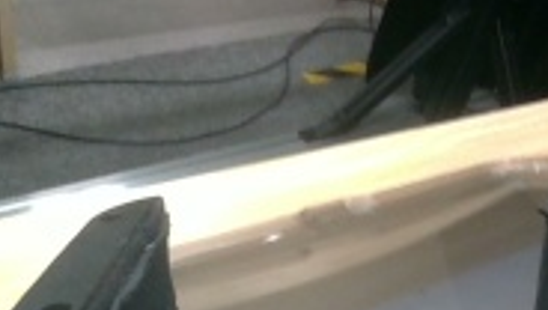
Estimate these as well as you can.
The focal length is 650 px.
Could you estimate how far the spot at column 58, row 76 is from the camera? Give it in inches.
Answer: 55.9
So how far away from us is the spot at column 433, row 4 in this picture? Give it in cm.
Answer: 135.3
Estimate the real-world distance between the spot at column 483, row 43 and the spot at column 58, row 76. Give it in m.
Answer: 0.913
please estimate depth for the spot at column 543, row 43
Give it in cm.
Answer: 141.5
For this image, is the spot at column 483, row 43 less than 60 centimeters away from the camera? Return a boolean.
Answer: false
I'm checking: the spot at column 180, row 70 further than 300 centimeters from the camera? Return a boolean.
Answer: false
